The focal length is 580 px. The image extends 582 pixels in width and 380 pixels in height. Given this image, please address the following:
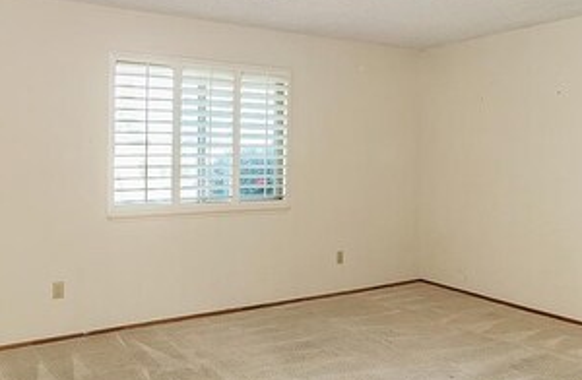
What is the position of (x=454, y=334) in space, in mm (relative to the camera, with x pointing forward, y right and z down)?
(4394, 1230, 1071)

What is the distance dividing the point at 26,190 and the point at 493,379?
3315 millimetres

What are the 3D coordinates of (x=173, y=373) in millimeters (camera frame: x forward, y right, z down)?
(3625, -706, 1103)

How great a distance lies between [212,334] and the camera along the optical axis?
14.4 ft

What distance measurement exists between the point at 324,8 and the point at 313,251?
2.24 metres

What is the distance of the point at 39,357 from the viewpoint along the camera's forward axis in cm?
389

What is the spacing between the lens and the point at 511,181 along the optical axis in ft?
16.9

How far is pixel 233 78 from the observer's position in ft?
16.2

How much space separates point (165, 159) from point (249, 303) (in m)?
1.46

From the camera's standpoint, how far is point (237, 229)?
16.6 ft

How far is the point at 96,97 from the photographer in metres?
4.33

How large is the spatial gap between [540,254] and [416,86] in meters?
2.14

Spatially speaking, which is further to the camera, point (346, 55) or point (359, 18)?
point (346, 55)

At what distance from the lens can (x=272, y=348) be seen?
4103 millimetres

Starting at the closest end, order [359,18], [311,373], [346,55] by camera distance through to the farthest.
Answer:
1. [311,373]
2. [359,18]
3. [346,55]

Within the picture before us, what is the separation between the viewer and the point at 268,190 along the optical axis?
17.1 feet

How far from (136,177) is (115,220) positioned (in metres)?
0.36

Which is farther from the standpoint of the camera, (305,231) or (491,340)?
(305,231)

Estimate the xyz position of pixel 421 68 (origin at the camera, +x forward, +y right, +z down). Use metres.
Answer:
(6.01, 1.37, -1.27)

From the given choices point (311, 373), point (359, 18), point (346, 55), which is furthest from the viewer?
point (346, 55)

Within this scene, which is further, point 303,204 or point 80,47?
point 303,204

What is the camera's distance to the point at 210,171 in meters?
4.87

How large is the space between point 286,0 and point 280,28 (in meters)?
0.90
